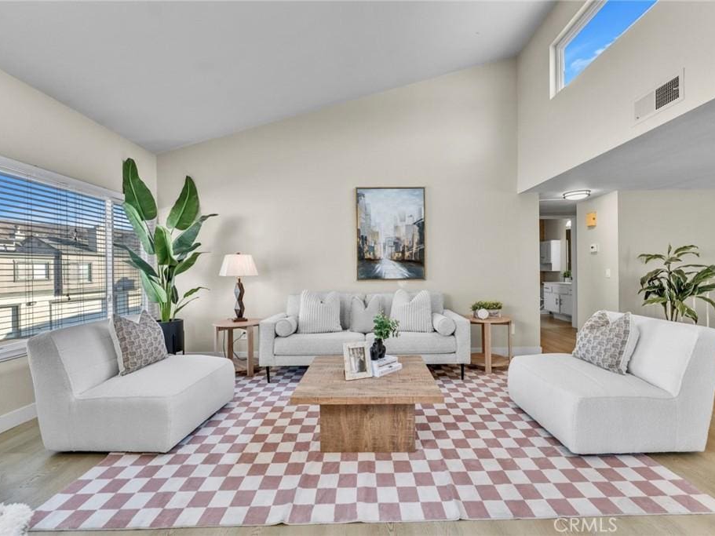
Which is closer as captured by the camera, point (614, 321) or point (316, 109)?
point (614, 321)

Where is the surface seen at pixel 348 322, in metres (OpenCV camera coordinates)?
(-0.10, 0.65, 4.39)

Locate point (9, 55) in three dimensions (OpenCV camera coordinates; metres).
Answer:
(-2.48, -1.52, 2.71)

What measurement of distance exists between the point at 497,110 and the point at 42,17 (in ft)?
14.5

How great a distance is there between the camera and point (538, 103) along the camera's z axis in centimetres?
405

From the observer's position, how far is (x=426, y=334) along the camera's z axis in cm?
383

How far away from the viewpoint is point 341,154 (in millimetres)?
4703

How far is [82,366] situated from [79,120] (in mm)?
2491

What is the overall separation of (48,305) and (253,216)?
2234mm

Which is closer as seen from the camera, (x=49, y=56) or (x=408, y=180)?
(x=49, y=56)

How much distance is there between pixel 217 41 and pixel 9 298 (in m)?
2.57

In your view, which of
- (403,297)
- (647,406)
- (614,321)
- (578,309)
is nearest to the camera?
(647,406)

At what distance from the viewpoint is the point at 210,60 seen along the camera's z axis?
3.23m

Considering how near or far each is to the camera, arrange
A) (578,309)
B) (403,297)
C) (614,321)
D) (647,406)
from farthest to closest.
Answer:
(578,309), (403,297), (614,321), (647,406)

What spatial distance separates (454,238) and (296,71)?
2631 mm

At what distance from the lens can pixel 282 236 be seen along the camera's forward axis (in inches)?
186

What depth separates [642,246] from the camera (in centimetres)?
449

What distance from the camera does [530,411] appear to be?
269 cm

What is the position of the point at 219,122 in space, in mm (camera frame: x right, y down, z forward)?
(-1618, -1710, 4376)

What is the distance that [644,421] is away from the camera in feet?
7.03

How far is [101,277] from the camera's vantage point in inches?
154

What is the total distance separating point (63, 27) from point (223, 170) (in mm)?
2262
